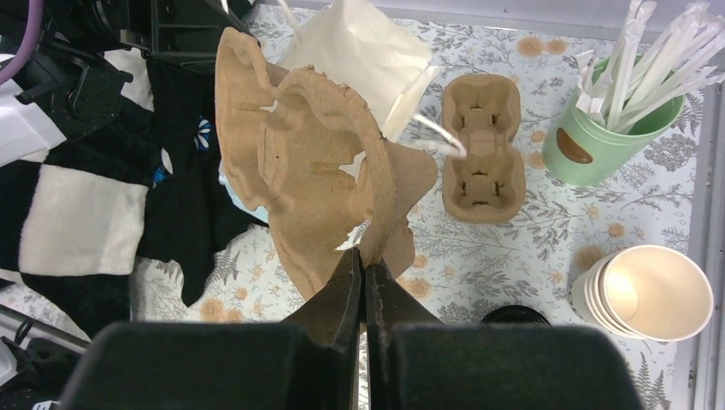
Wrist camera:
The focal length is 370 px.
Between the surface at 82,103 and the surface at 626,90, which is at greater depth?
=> the surface at 626,90
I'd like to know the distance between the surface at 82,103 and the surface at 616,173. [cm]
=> 65.6 centimetres
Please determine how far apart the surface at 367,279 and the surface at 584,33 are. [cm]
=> 67.9 centimetres
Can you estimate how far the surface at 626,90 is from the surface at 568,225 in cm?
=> 19.6 centimetres
